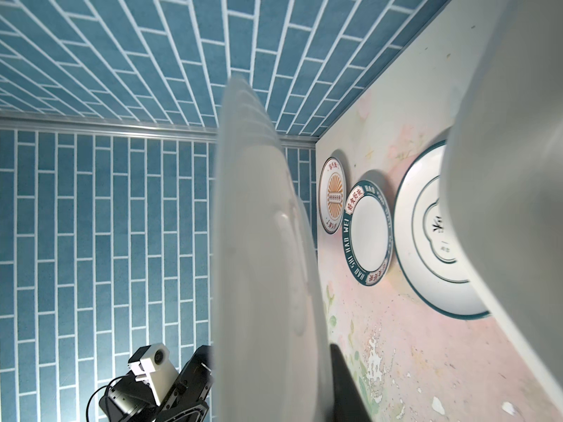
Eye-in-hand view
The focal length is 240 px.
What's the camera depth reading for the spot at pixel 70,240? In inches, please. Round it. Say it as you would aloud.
Twenty-seven inches.
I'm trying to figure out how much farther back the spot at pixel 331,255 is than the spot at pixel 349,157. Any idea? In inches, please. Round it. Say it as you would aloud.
Four inches.
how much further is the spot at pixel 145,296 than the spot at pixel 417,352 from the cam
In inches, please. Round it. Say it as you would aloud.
Sixteen inches.
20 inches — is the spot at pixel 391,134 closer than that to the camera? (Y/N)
Y.
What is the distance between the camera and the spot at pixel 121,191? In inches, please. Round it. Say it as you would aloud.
Twenty-eight inches.
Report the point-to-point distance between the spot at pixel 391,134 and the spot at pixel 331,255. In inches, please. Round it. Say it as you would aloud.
Thirteen inches.
